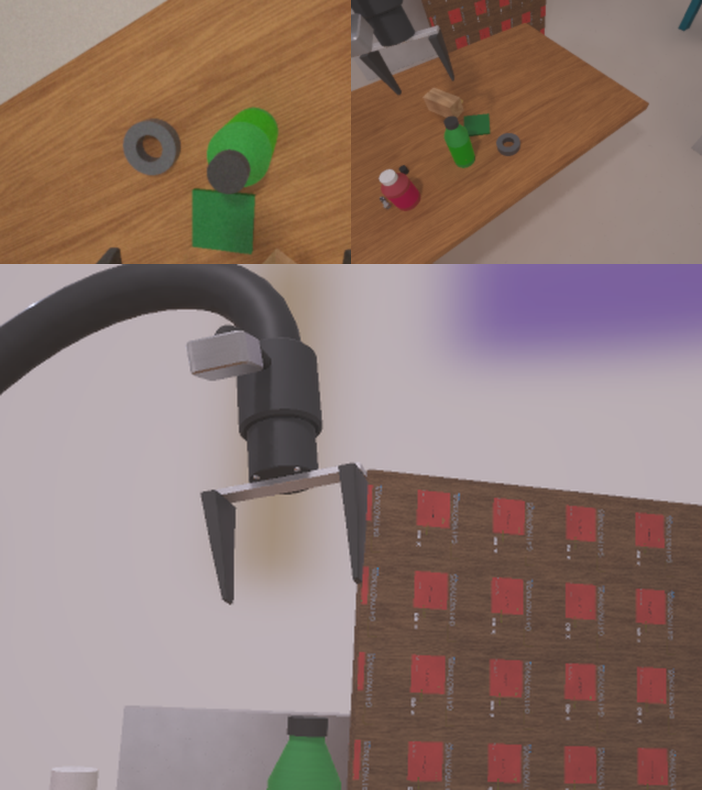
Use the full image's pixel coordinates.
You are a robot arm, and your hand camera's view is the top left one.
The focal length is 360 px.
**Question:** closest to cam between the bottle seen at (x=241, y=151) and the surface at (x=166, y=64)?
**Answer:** The bottle seen at (x=241, y=151).

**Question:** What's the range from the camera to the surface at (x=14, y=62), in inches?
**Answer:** 49 inches.

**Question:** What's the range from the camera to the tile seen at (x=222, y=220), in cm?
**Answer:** 42 centimeters.

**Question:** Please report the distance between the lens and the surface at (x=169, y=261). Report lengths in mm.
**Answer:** 461 millimeters.

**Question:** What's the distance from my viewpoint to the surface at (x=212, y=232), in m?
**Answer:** 0.42 meters.

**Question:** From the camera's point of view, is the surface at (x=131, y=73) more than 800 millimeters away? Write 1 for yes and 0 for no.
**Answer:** 0

